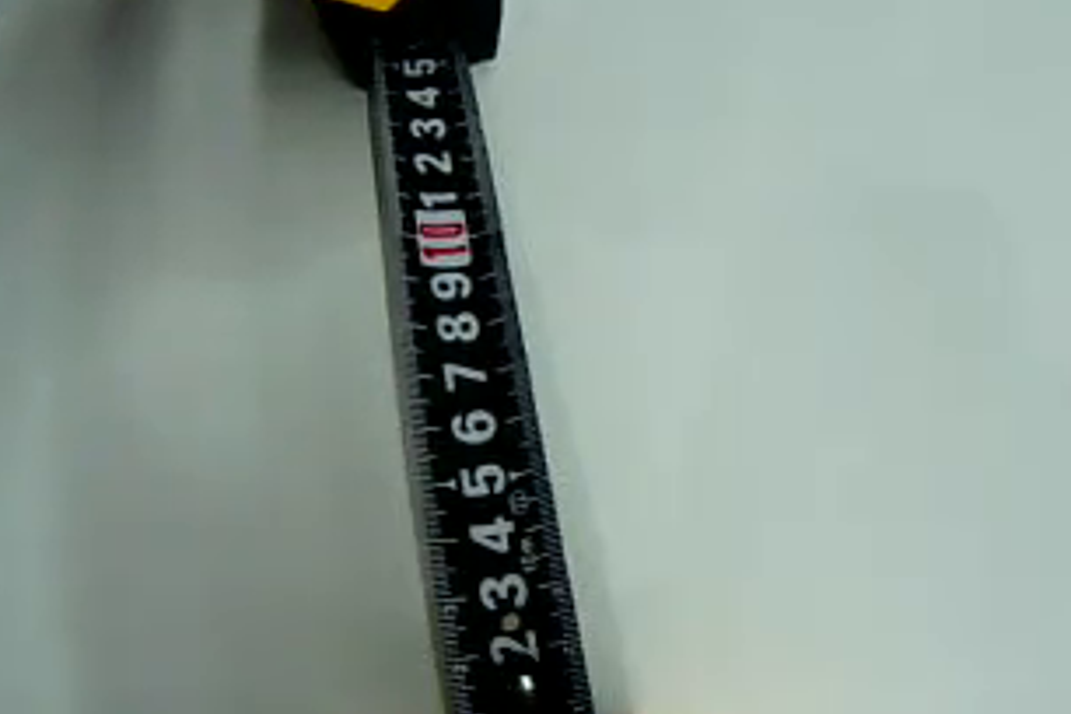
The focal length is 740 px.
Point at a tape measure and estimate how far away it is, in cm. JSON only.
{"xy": [502, 596], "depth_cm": 12.0}
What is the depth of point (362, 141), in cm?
17.0
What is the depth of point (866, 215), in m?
0.156
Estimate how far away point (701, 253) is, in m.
0.155
